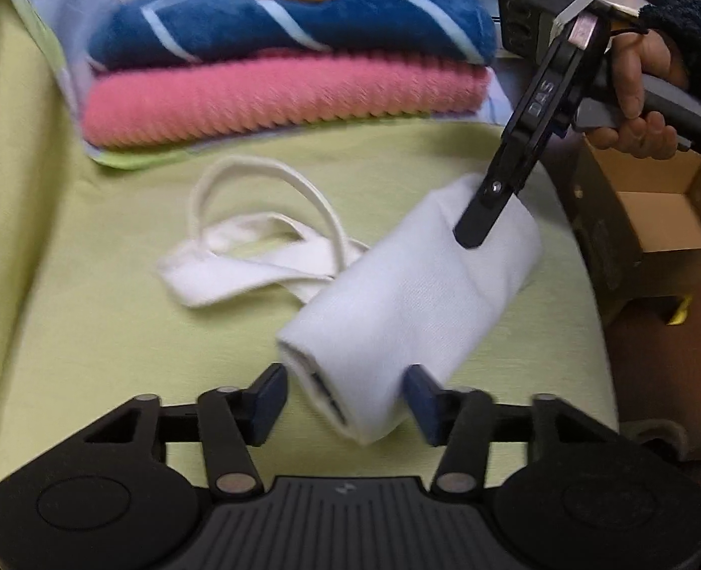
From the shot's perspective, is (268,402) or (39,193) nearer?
(268,402)

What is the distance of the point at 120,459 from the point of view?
5.9 centimetres

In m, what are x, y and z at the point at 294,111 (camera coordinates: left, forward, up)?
(0.057, 0.353, 0.177)

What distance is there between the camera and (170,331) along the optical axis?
26.4 cm

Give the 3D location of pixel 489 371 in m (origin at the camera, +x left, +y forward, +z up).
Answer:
(-0.083, 0.211, -0.051)

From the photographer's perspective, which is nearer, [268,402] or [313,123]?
[268,402]

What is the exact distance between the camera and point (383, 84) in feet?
1.071

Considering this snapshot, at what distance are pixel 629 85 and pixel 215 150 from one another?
16.46 inches

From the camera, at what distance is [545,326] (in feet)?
0.737

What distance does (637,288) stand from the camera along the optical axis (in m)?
0.428

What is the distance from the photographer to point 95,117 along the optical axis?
357mm

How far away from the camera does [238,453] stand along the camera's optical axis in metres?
0.071

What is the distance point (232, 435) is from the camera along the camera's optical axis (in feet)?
0.256

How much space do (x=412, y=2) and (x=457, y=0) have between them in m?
0.052

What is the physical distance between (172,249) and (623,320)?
708mm

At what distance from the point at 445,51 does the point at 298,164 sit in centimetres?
18.6

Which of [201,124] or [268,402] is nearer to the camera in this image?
[268,402]

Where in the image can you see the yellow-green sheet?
(97, 335)
